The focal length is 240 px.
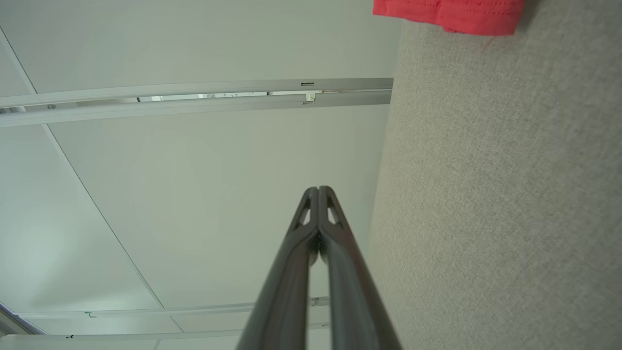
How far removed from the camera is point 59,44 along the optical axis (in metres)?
0.56

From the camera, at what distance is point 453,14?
0.15m

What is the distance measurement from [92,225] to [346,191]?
0.91m

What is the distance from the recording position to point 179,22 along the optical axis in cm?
56.1

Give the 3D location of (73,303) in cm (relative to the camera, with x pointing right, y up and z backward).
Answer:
(-111.0, -60.4, -106.2)

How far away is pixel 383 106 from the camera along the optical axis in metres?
0.70

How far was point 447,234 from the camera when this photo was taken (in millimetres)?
224

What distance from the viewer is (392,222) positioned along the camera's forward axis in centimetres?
36.4

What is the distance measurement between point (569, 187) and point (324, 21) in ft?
2.03

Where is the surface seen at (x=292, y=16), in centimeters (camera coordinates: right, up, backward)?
(-4.4, 38.7, -58.0)

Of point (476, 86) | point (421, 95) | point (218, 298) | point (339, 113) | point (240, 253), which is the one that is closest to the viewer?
point (476, 86)

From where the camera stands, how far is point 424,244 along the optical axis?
0.876ft

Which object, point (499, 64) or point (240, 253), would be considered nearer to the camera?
point (499, 64)

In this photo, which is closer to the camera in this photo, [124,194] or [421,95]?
[421,95]

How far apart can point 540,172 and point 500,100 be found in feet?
0.18

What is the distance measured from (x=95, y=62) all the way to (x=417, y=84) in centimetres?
77.1

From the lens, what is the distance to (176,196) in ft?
2.57

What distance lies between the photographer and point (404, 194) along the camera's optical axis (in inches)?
12.48

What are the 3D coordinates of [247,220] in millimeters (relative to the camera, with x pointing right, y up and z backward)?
(-227, -165, -863)

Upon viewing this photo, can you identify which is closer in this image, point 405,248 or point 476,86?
point 476,86

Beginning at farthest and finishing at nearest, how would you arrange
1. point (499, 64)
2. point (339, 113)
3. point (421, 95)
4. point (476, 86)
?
point (339, 113), point (421, 95), point (476, 86), point (499, 64)

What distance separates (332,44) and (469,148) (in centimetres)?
53.5

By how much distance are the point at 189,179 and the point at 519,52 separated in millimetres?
804
